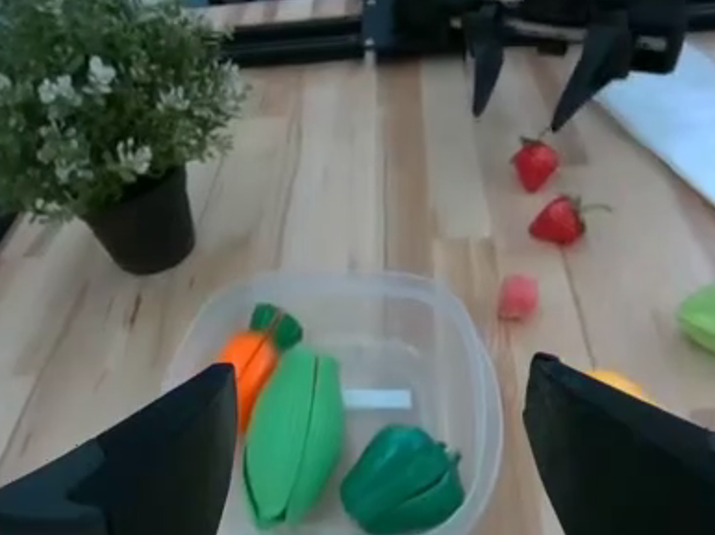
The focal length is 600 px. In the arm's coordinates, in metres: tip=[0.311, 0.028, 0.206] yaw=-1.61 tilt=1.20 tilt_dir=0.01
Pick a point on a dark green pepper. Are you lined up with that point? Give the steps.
Dark green pepper: pixel (402, 487)
Going straight down, the gripper lands: below the picture
Gap right in the picture ≈ 0.007 m
Gap up in the picture ≈ 0.071 m
Picture right, in the arm's axes = (cos(yaw), sin(yaw)) = (cos(-1.61), sin(-1.61)) = (-0.039, -0.999)
Picture up, in the arm's axes = (-sin(yaw), cos(yaw)) = (0.999, -0.039)
Move = gap right × picture right + gap up × picture up = 0.007 × (-0.039, -0.999) + 0.071 × (0.999, -0.039) = (0.071, -0.010) m
New position = tip + move = (0.311, 0.028) + (0.071, -0.010) = (0.382, 0.018) m
Length of the move = √(0.071² + (-0.010)²) = 0.072 m
Lined up (within 0.02 m)? 0.072 ≥ 0.02, so no
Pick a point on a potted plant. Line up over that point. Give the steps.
Potted plant: pixel (78, 56)
Going straight down, the gripper lands: below the picture
Gap right in the picture ≈ -0.143 m
Gap up in the picture ≈ 0.246 m
Picture right, in the arm's axes = (cos(yaw), sin(yaw)) = (cos(-1.61), sin(-1.61)) = (-0.039, -0.999)
Picture up, in the arm's axes = (-sin(yaw), cos(yaw)) = (0.999, -0.039)
Move = gap right × picture right + gap up × picture up = -0.143 × (-0.039, -0.999) + 0.246 × (0.999, -0.039) = (0.251, 0.133) m
New position = tip + move = (0.311, 0.028) + (0.251, 0.133) = (0.562, 0.161) m
Length of the move = √(0.251² + 0.133²) = 0.284 m
Lined up before the move (within 0.02 m)? 0.284 ≥ 0.02, so no
